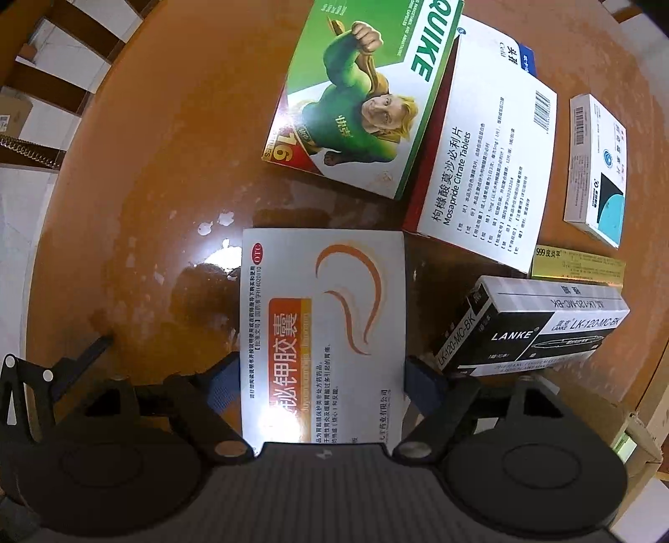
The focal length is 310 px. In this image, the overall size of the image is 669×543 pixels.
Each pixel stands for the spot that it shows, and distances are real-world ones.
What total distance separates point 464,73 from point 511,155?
50 mm

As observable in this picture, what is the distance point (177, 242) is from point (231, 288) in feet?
0.146

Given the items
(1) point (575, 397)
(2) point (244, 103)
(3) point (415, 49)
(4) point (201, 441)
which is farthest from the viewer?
(1) point (575, 397)

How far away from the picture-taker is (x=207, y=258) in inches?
6.87

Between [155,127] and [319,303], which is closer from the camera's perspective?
[319,303]

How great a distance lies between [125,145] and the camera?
6.29 inches

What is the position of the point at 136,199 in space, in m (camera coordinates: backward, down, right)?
(-0.168, -0.058, -0.119)

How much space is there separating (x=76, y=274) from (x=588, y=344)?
0.367 metres

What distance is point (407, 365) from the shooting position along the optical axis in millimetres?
121

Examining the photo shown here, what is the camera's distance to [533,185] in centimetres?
13.4

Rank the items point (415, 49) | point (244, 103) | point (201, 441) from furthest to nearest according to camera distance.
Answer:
1. point (244, 103)
2. point (415, 49)
3. point (201, 441)

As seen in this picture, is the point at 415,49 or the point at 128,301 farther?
the point at 128,301

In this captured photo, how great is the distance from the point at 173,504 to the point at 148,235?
17.3 cm

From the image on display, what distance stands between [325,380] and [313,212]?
0.302ft

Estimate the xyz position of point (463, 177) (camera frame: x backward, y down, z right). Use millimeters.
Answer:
(-134, -54, 68)

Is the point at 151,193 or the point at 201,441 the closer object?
the point at 201,441

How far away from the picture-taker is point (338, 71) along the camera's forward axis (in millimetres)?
125

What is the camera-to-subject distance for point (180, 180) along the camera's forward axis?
0.543 ft

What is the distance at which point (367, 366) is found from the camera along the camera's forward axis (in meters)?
0.123

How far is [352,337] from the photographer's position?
0.125 m

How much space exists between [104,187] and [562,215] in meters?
0.326

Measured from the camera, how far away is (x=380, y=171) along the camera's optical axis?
0.140 metres

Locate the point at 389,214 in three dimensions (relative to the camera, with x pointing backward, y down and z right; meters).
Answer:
(-0.169, -0.042, 0.037)
